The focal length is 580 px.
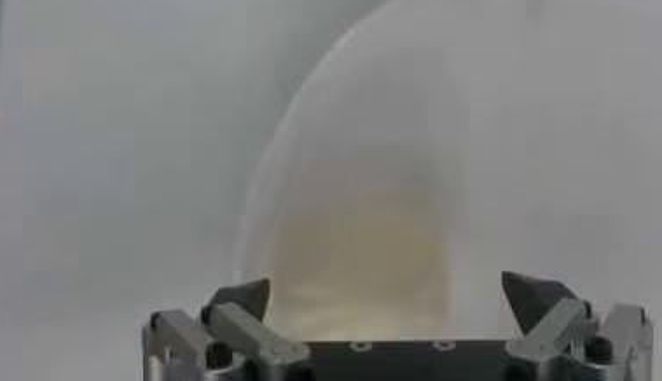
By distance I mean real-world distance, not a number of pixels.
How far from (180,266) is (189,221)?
21 mm

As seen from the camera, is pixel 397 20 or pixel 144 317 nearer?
pixel 397 20

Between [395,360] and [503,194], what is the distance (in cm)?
14.6

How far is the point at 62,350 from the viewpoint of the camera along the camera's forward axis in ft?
0.891

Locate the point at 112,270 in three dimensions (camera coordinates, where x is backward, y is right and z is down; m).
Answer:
(-0.271, -0.099, 0.036)

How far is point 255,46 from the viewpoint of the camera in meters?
0.270

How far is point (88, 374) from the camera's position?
27.3cm

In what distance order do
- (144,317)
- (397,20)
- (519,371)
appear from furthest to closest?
1. (144,317)
2. (397,20)
3. (519,371)

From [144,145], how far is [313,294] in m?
0.104

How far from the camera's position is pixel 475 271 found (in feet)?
0.927

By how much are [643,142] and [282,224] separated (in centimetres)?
18.8

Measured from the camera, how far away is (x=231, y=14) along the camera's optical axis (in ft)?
0.881

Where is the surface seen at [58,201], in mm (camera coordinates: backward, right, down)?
(-267, -123, 5)

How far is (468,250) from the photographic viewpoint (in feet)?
0.923

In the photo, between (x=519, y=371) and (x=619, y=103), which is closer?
(x=519, y=371)

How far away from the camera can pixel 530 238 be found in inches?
11.17

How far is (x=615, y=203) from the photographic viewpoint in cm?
28.6

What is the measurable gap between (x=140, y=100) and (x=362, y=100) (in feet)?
0.335

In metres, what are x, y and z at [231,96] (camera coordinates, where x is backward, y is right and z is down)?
(-0.271, -0.046, -0.044)

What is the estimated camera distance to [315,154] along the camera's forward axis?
25.9cm

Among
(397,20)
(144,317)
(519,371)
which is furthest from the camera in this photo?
(144,317)

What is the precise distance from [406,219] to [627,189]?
117mm

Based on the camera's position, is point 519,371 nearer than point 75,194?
Yes
